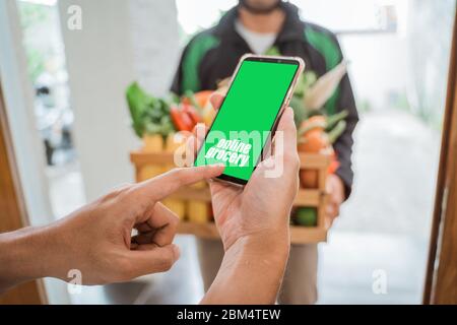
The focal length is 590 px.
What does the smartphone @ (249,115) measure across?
6.2 cm
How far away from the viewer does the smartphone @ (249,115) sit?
62.2 cm
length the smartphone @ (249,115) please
14.5 cm
